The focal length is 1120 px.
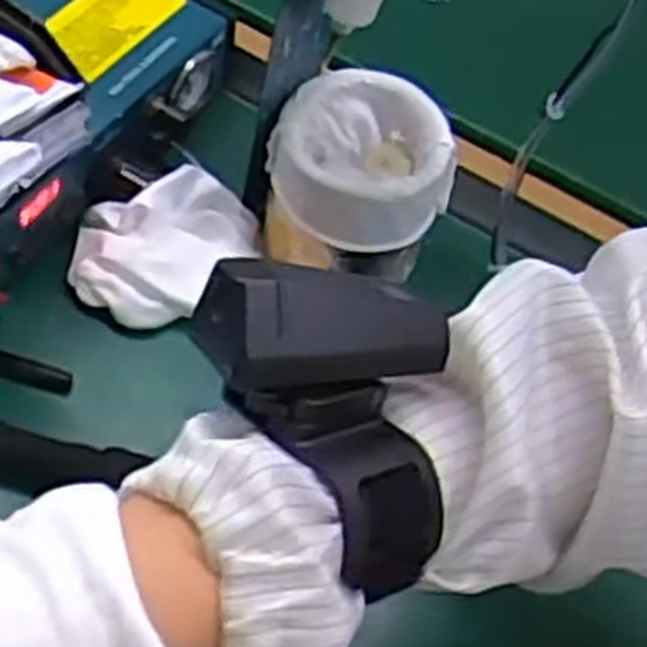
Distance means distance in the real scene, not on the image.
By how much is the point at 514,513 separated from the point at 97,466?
260 mm

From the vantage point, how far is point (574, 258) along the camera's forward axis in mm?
611

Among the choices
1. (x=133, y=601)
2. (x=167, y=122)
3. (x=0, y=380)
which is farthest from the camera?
(x=167, y=122)

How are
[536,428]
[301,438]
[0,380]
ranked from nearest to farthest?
[301,438], [536,428], [0,380]

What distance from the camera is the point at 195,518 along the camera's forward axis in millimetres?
284

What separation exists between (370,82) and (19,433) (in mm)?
242

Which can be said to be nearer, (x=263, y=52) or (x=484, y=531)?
(x=484, y=531)

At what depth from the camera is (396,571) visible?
309 millimetres

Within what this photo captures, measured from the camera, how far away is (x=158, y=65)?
59.4 cm

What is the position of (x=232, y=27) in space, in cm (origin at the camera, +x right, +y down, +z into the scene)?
(-5.2, -16.8, 62.8)

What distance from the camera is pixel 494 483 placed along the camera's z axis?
1.033ft

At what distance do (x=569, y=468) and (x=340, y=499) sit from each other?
3.04 inches

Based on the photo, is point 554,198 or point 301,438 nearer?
point 301,438

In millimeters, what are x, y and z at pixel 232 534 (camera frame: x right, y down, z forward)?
(-23, 52, 279)

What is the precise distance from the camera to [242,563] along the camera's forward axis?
0.913ft

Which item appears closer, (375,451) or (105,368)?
(375,451)

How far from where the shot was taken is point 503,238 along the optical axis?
2.002 ft

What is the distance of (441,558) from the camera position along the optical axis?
320 millimetres

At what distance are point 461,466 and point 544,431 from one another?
3.2 centimetres

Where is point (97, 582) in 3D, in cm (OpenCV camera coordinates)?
(-5.5, 6.3, 27.5)

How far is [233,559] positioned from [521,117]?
0.532 metres

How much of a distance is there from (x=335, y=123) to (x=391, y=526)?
11.86 inches

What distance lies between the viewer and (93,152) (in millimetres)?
578
